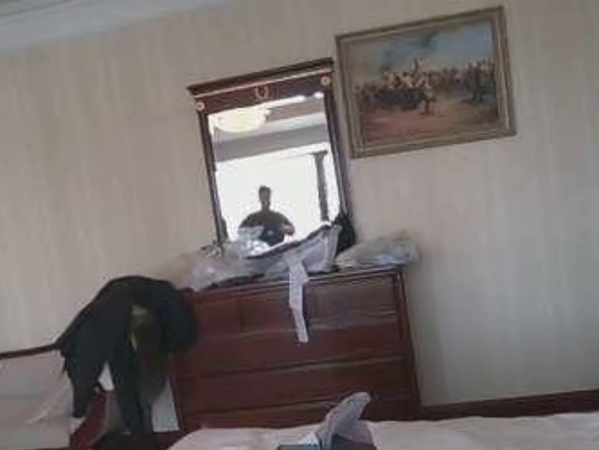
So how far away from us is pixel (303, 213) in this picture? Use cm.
Estimated at 365 cm.
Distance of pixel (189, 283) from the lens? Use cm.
It's 337 cm away.
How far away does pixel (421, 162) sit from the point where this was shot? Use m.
It's 3.60 m away.
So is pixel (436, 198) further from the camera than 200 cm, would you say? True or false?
True
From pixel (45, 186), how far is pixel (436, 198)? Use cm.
About 214 cm, straight-line.
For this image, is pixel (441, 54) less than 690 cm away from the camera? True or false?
True
